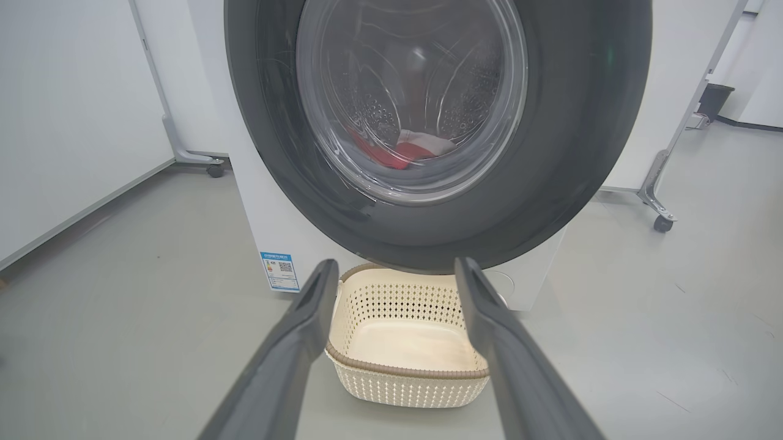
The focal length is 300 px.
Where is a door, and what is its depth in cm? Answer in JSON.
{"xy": [582, 152], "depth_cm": 28.2}
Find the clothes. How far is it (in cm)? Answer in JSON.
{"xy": [410, 150], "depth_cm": 54.1}
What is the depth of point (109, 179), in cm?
94.5
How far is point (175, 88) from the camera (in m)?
1.084
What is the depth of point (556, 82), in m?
0.273
